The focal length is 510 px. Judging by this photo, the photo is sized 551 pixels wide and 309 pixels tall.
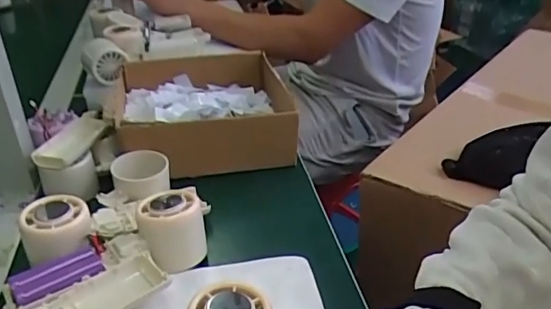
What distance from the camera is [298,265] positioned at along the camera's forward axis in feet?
1.442

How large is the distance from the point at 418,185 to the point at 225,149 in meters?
0.237

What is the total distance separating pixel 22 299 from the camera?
1.233 feet

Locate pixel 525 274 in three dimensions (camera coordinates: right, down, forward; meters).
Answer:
(0.160, 0.077, 0.324)

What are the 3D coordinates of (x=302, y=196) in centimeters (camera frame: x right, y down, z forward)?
(3.0, 4.6, 56.3)

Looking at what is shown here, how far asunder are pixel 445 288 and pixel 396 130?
814 mm

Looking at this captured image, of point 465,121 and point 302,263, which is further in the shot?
point 465,121

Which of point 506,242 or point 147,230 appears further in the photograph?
point 147,230

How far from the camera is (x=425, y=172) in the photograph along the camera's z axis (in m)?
0.628

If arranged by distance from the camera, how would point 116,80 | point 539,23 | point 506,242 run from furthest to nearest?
1. point 539,23
2. point 116,80
3. point 506,242

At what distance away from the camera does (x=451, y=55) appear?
2.045 meters

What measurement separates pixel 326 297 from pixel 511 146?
0.351m

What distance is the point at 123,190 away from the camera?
1.646 feet

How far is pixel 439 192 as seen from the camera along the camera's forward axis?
0.610 metres

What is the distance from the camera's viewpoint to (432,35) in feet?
3.281

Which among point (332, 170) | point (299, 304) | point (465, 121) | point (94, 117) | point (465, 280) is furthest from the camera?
point (332, 170)

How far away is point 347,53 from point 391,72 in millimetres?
104

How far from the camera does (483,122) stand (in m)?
0.830

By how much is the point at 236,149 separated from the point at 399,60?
0.556 metres

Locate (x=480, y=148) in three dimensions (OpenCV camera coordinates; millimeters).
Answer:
(259, -8, 640)

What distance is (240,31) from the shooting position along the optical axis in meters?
0.837

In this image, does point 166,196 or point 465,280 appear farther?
point 166,196

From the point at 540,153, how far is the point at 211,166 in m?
0.335
